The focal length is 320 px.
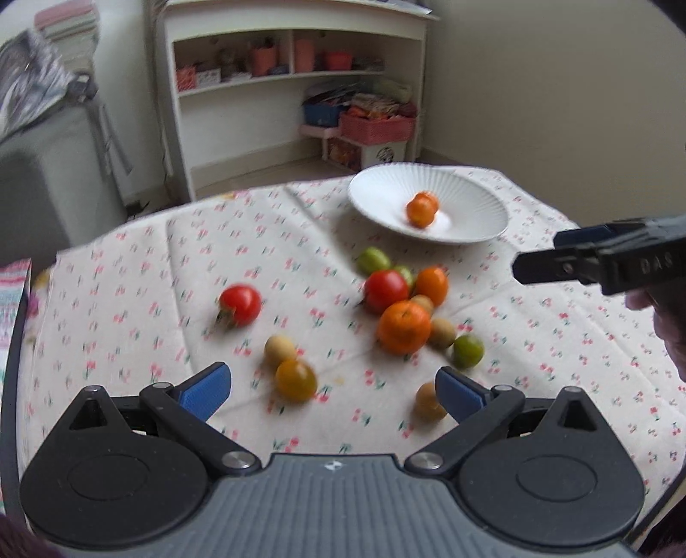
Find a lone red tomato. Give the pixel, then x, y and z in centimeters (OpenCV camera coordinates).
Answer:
(240, 304), at (-7.8, 0.9, 26.1)

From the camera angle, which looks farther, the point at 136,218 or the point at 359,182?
the point at 136,218

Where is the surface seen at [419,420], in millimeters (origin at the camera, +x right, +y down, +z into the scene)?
(62, 92, 212)

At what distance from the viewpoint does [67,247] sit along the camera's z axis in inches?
13.34

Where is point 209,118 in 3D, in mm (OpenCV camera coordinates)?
(-507, -720, 1103)

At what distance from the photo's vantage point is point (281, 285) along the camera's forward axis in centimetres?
31.5

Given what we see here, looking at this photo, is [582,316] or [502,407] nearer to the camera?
[502,407]

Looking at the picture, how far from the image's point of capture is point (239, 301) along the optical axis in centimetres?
26.1

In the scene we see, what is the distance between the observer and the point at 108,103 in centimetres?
77.4

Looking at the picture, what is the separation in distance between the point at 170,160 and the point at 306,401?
1.05 meters

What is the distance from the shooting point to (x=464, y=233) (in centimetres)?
36.5

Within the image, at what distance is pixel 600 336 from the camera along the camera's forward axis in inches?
10.20

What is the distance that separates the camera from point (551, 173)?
3.023ft

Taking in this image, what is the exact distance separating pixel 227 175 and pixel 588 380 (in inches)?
56.07

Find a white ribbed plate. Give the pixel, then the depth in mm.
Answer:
(480, 215), 385 mm

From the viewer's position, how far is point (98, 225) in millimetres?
512

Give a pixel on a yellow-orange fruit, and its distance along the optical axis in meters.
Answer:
(296, 380), 0.214 meters

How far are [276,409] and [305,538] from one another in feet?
0.62

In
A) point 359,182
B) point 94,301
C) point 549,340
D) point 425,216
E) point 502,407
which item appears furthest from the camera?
point 359,182

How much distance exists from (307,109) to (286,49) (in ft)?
1.17
